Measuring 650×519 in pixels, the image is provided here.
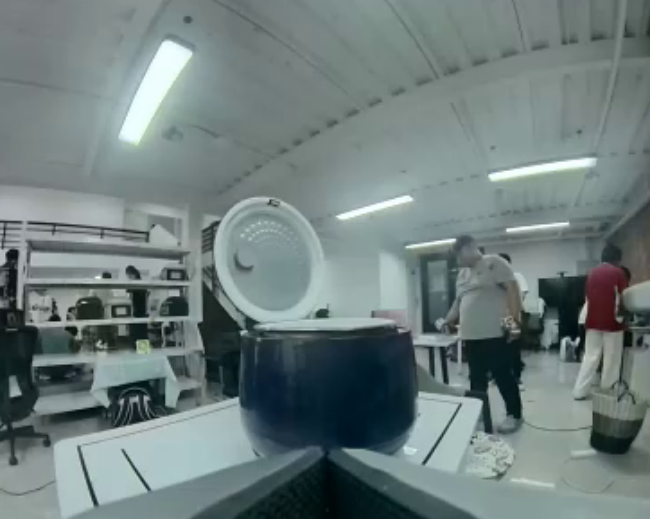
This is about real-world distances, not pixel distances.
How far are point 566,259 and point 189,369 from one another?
23.458ft

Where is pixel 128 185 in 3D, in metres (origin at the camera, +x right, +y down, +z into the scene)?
(-2.540, -1.071, 3.148)

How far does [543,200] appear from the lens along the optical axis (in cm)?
428.8

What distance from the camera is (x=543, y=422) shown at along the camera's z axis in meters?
1.694

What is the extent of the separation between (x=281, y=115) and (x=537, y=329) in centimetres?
556.4

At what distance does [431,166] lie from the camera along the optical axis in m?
3.587

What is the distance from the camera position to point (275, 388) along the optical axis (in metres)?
0.313

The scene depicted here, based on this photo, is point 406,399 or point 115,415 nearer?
point 406,399

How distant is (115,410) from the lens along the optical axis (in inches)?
64.35

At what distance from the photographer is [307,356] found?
0.314 meters

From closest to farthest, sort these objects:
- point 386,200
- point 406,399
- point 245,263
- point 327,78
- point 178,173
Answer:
point 406,399 → point 245,263 → point 327,78 → point 178,173 → point 386,200

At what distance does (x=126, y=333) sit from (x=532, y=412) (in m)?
4.467

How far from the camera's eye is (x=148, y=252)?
10.018 ft

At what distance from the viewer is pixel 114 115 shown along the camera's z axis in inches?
78.78

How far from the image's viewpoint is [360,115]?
2.633 m

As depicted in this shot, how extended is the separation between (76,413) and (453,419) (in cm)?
342.6

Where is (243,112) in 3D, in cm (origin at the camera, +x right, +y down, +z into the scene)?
(-75.9, -142.9, 248.1)

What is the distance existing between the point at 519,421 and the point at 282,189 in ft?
13.391

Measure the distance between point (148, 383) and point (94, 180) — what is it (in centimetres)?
261.2

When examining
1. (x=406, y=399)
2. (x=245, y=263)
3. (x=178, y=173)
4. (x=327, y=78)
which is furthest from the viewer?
(x=178, y=173)

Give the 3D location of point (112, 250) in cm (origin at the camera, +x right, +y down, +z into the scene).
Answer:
(-246.2, -21.0, 272.2)

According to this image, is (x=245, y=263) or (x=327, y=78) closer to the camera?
(x=245, y=263)

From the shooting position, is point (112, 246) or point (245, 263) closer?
point (245, 263)
